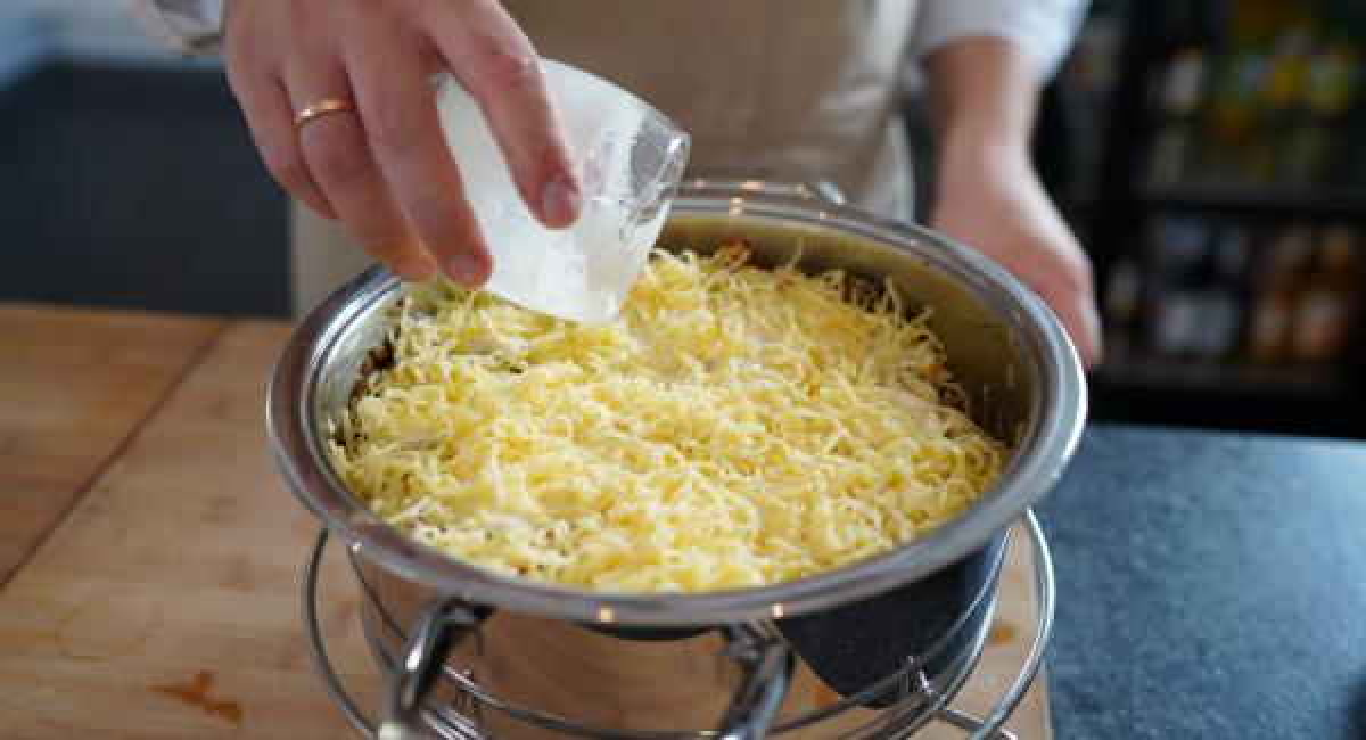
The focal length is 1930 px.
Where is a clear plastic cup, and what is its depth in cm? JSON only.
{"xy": [609, 196], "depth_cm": 66.3}
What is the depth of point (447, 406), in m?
0.694
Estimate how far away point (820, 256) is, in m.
0.787
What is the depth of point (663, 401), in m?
0.695
